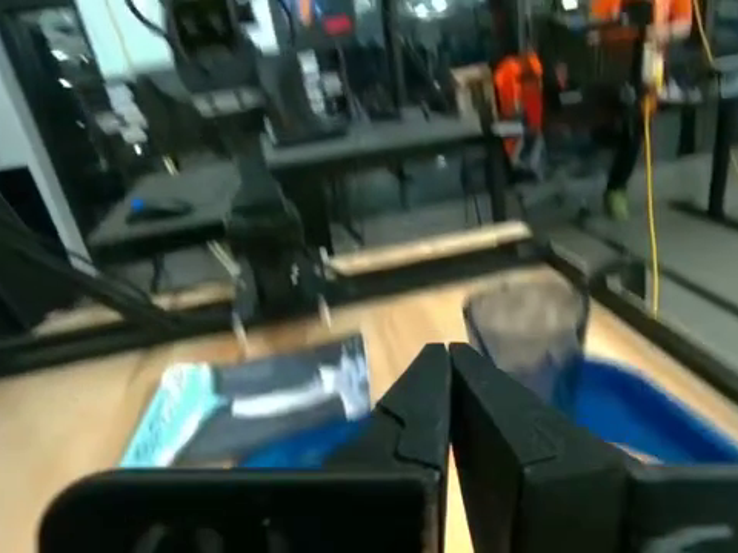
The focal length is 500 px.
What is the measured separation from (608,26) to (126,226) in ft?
6.977

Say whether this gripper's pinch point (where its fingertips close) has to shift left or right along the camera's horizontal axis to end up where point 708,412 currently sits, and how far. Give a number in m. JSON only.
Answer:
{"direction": "right", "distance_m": 0.252}

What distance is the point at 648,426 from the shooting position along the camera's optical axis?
0.374 m

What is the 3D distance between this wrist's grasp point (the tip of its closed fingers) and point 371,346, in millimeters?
448

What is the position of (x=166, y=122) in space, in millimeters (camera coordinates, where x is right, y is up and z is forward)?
(-139, 107, 354)

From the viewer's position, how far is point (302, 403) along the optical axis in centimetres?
46.8

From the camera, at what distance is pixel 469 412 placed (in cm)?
8.1

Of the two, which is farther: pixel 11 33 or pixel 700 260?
pixel 11 33

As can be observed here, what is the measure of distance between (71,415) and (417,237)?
283.4cm

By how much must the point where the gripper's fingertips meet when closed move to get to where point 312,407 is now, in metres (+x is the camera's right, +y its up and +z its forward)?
(-0.069, -0.102, 0.353)

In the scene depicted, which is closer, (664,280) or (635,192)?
(664,280)

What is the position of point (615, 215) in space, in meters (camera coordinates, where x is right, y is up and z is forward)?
(1.618, 0.399, 3.151)

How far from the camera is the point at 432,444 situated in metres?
0.062

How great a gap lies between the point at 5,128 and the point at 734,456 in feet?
11.563

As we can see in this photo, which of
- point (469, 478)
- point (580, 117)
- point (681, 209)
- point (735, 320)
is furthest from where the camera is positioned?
point (681, 209)

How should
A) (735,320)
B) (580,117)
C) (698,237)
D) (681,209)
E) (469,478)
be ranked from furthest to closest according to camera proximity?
(681,209) > (698,237) > (580,117) > (735,320) > (469,478)

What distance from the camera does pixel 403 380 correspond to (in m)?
0.084

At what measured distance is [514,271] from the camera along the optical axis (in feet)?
2.201

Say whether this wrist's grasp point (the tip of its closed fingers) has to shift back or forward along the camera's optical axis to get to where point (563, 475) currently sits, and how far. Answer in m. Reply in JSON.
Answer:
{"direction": "back", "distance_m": 0.055}

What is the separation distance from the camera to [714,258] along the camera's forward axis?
8.151ft

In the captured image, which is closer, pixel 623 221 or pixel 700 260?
pixel 700 260

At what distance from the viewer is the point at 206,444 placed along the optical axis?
439 millimetres

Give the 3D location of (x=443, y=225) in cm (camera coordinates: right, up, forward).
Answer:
(51.5, 35.4, 339.6)

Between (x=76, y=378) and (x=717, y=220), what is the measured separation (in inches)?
136.32

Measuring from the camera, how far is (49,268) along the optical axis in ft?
1.905

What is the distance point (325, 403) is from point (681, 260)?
2.678 meters

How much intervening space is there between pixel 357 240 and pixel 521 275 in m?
2.717
